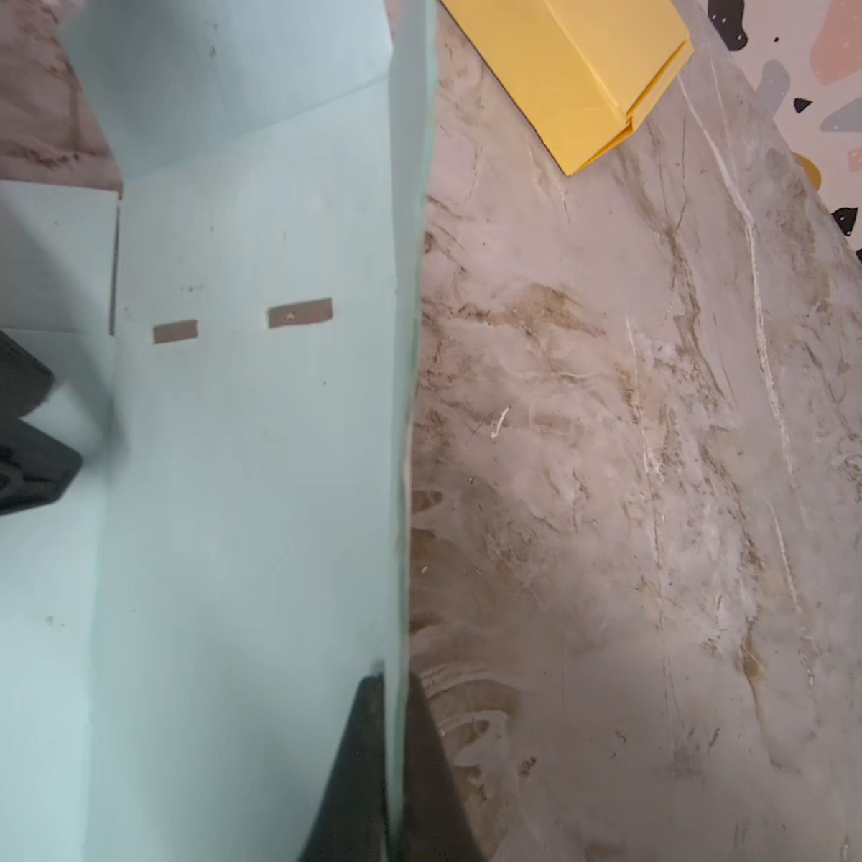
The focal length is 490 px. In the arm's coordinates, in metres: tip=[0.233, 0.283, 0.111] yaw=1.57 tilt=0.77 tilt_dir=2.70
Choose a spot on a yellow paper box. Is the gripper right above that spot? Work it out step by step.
Yellow paper box: pixel (585, 61)
Where the gripper would land: (286, 623)
Error right in the picture ≈ 0.131 m
Error up in the picture ≈ 0.246 m
Picture right, in the arm's axes = (cos(yaw), sin(yaw)) = (cos(1.57), sin(1.57)) = (0.001, 1.000)
Picture up, in the arm's axes = (-sin(yaw), cos(yaw)) = (-1.000, 0.001)
Move = error right · picture right + error up · picture up = 0.131 · (0.001, 1.000) + 0.246 · (-1.000, 0.001) = (-0.246, 0.131) m
Goal = tip + move = (0.233, 0.283) + (-0.246, 0.131) = (-0.013, 0.414) m
Distance to move = √((-0.246)² + 0.131²) = 0.279 m
Lined up (within 0.02 m)? 0.279 ≥ 0.02, so no
